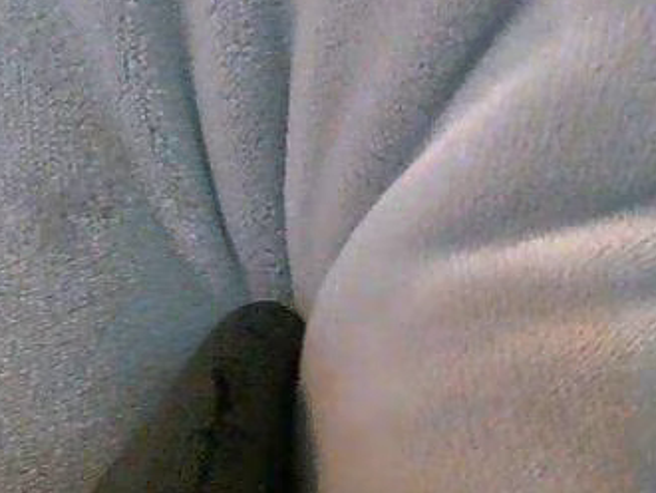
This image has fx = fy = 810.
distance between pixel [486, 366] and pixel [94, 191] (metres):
0.05
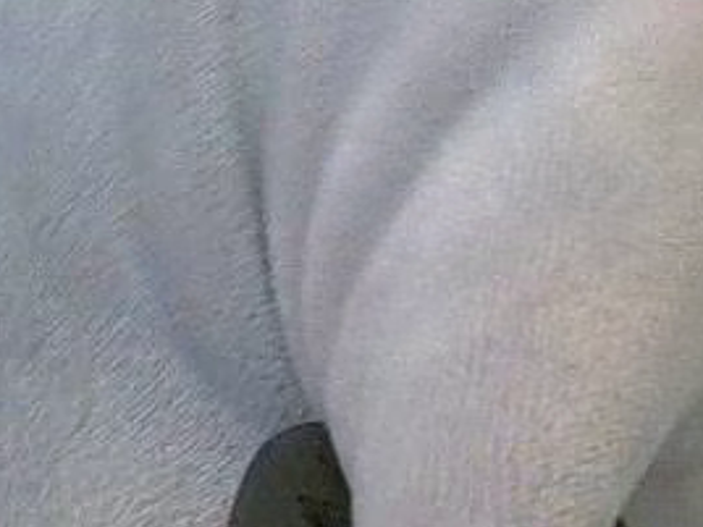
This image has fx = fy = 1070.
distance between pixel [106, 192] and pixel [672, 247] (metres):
0.06
